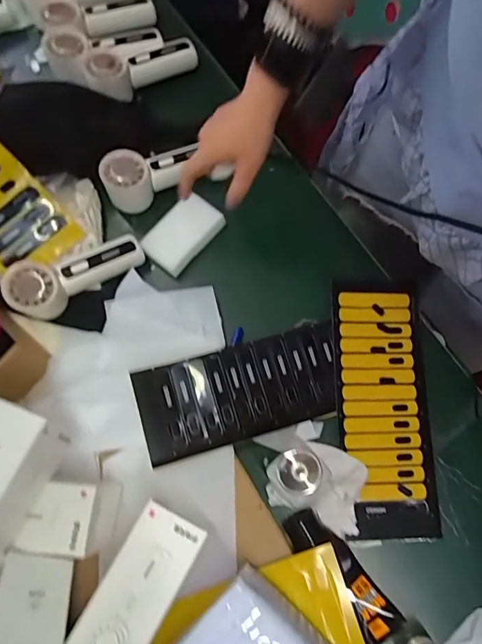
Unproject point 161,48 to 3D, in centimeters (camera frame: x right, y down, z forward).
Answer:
(-10.2, -37.5, 67.5)

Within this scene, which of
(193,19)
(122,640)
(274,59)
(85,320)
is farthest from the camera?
(193,19)

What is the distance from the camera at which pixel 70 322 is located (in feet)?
1.896

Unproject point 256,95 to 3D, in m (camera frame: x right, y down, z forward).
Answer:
(0.020, -0.213, 0.448)

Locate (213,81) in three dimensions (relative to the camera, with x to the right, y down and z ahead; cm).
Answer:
(-3.3, -35.3, 70.8)

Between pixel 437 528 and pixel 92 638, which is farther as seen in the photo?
pixel 437 528

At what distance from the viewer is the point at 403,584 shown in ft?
1.411

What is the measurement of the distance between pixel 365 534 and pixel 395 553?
3.9 cm

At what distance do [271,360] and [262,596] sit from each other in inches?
9.89

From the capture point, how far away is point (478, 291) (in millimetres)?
516

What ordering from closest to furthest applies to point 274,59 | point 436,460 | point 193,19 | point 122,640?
point 122,640
point 274,59
point 436,460
point 193,19

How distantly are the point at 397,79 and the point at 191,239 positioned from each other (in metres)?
0.298

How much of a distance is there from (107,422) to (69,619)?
18.8cm

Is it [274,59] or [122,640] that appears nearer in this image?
[122,640]

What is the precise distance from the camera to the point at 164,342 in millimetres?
535

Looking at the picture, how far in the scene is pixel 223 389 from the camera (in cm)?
50.3

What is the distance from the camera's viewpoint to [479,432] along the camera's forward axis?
48.0 centimetres

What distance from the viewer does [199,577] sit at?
0.419 m

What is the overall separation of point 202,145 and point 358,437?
1.188 ft

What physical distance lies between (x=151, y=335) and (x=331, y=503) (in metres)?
0.287

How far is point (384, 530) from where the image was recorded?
45.0 cm

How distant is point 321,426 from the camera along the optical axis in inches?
19.49

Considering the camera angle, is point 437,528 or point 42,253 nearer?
point 437,528
